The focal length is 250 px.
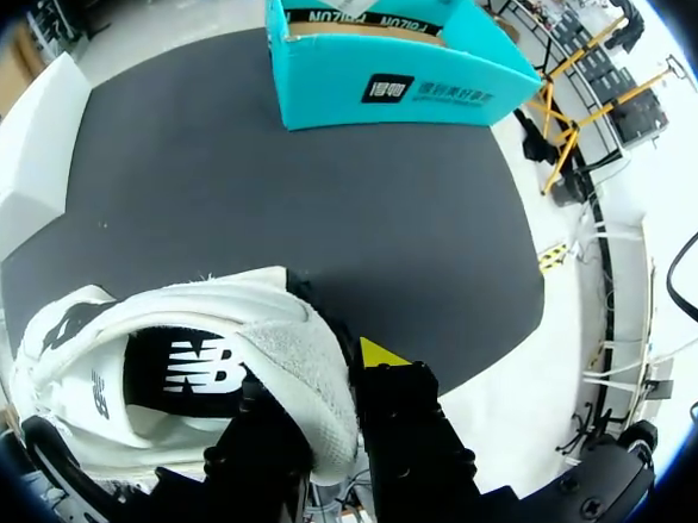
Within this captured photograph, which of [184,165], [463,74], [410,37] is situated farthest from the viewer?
[410,37]

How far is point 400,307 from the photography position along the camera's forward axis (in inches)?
12.17

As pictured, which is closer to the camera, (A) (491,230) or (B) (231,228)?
(B) (231,228)

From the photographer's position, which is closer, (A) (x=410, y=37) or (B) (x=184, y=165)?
(B) (x=184, y=165)

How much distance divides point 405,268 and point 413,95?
0.756 ft

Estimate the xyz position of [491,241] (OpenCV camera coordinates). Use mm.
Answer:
(226, -30, 355)

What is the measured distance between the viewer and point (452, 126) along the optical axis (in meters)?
0.364

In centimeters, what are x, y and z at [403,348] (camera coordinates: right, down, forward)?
(6.9, 11.1, 30.5)

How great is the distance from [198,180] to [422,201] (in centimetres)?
30.1

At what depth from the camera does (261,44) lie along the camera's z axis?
0.307 meters

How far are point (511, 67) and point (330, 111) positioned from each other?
1.174 feet

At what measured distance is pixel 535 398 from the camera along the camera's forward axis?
1.260 metres

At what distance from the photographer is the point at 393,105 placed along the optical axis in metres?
0.289

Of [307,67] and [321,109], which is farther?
[321,109]

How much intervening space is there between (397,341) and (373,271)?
95mm

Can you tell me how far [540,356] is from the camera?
50.50 inches

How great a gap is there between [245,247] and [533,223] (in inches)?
71.55

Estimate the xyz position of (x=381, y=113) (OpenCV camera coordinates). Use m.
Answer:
(0.047, -0.205, 0.307)

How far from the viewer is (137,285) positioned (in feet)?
0.779

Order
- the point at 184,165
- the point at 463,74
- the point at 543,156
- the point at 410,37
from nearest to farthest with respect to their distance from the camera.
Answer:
1. the point at 463,74
2. the point at 184,165
3. the point at 410,37
4. the point at 543,156

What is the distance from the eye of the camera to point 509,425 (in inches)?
46.86

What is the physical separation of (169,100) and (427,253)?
0.464 meters

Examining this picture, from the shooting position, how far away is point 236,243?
27.3 centimetres
